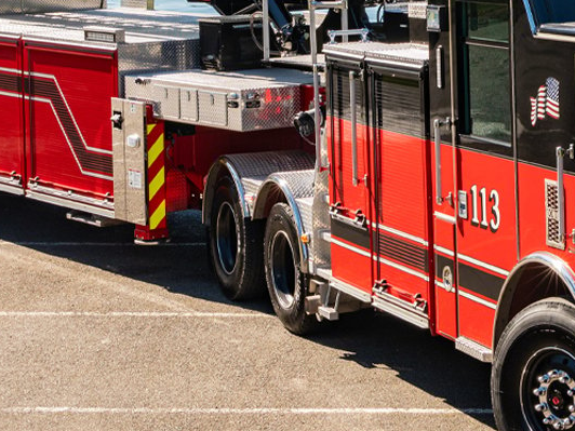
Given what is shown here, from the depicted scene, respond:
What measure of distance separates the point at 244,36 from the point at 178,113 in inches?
49.2

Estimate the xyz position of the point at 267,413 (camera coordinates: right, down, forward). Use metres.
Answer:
(-0.13, 1.27, 11.43)

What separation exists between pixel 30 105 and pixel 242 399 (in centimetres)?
594

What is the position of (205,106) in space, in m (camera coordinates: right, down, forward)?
(-0.65, -0.87, 14.25)

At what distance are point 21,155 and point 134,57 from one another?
2179 mm

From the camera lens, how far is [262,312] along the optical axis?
14.5 m

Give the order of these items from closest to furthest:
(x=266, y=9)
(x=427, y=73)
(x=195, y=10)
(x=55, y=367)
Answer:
1. (x=427, y=73)
2. (x=55, y=367)
3. (x=266, y=9)
4. (x=195, y=10)

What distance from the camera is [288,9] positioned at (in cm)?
1591

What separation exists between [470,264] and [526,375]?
0.98 metres

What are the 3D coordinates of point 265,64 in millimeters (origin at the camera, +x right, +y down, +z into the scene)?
(-190, -1324, 15509)

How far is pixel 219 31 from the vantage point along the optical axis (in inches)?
605

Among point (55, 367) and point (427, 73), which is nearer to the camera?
point (427, 73)

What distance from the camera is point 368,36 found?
14.1 metres

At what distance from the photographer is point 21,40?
55.2 feet

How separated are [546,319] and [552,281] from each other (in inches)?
13.7

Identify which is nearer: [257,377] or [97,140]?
[257,377]

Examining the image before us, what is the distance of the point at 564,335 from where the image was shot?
30.6ft

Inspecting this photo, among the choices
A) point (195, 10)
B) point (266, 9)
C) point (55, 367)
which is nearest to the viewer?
point (55, 367)

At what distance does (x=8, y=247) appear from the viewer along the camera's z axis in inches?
689

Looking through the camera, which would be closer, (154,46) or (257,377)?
(257,377)

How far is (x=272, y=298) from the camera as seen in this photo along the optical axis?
13903mm

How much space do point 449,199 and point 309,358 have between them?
2.72 m

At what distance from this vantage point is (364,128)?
11599 mm
